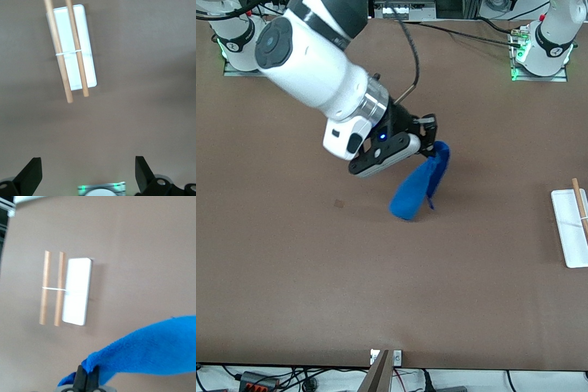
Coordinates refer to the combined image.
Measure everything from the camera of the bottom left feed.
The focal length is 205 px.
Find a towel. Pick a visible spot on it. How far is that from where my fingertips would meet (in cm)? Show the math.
Where the fingertips would meet: at (89, 377), depth ~ 16.4 cm
Towel: at (170, 345), depth ~ 18.0 cm
Forward = object depth - fingertip depth = 18.0 - 16.4 = 1.6 cm
Right of the fingertips ~ 7.0 cm
Down from the fingertips ~ -2.3 cm
Distance = sqrt(forward**2 + right**2 + down**2) = sqrt(1.6**2 + 7.0**2 + (-2.3)**2) = 7.5 cm
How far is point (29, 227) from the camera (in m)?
1.011
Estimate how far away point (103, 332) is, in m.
0.682
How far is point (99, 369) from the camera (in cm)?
15.5
